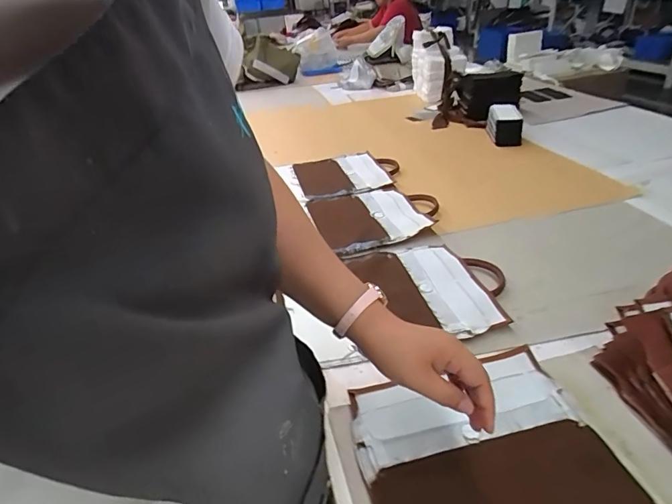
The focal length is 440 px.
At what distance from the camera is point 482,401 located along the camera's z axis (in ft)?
1.220

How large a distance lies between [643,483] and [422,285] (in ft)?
1.189

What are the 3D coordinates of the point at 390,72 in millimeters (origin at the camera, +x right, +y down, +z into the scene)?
(243, -803, 1957)

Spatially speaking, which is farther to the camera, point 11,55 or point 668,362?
point 668,362

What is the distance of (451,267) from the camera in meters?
0.738

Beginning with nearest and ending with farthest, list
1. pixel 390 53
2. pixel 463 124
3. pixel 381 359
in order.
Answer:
pixel 381 359
pixel 463 124
pixel 390 53

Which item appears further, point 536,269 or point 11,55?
point 536,269

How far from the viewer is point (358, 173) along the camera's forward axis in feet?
3.679

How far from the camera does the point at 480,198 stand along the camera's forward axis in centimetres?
142.7

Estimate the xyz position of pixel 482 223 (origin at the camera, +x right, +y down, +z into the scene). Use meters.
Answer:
(0.477, -0.093, 1.428)

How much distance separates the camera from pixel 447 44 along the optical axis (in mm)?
1740

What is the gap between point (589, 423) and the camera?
475mm

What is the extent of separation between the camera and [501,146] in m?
1.294

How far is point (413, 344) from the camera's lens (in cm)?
38.9

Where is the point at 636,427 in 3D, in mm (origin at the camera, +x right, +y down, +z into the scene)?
(326, 191, 474)

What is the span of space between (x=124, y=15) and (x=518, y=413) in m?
0.504

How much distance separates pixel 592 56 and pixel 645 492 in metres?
2.527

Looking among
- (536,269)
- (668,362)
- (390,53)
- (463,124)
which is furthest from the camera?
(390,53)

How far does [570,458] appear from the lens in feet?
1.465

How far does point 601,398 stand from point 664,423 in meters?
0.070

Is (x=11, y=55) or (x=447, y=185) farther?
(x=447, y=185)

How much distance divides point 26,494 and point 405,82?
202.4 cm

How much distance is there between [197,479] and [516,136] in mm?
1344
